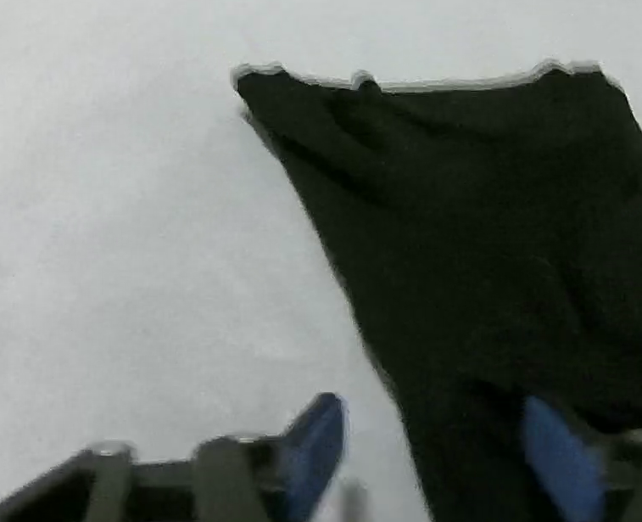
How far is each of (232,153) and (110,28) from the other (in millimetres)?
212

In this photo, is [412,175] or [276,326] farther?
[412,175]

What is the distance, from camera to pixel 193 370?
219 mm

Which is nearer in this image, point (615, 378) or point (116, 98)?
point (615, 378)

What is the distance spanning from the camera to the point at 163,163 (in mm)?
311

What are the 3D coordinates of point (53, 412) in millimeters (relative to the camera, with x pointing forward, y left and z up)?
(203, 95, -51)

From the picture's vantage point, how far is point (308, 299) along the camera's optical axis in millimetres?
246

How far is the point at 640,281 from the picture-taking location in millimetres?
242

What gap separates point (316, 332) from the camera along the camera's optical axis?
23.4cm

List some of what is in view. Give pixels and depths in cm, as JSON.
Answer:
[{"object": "pale grey bed", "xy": [7, 118], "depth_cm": 34.6}, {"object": "long black garment", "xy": [499, 220], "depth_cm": 26.2}]

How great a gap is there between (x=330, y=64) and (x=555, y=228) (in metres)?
0.200

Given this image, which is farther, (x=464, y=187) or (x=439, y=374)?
(x=464, y=187)

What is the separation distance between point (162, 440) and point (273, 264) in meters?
0.090

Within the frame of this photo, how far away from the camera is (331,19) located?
45.8 cm

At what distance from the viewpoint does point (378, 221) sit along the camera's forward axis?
26.6 centimetres

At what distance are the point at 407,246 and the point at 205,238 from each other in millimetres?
86

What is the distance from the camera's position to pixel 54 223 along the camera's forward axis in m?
0.276

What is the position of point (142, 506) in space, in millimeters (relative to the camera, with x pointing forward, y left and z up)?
(94, 30, -38)
